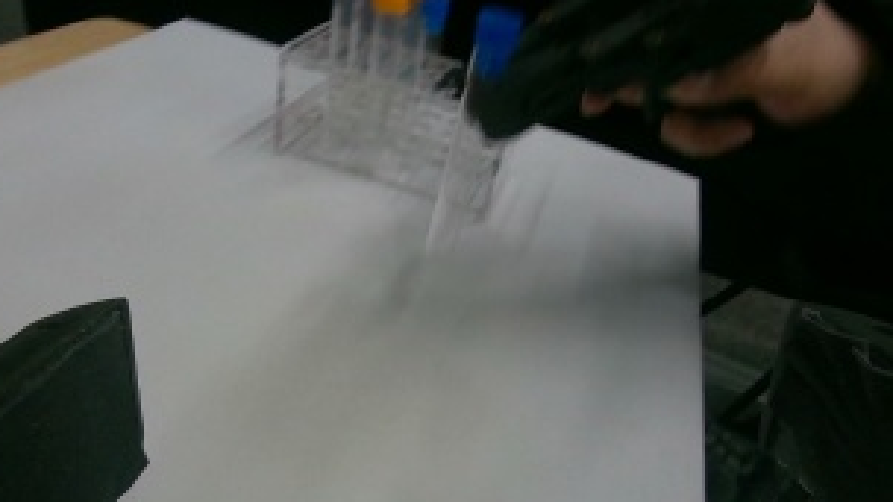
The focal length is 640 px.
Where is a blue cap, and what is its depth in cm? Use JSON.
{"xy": [500, 22], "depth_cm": 23.7}
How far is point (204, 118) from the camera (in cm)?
46.9
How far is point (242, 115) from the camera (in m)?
0.482
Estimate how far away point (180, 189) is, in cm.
39.0
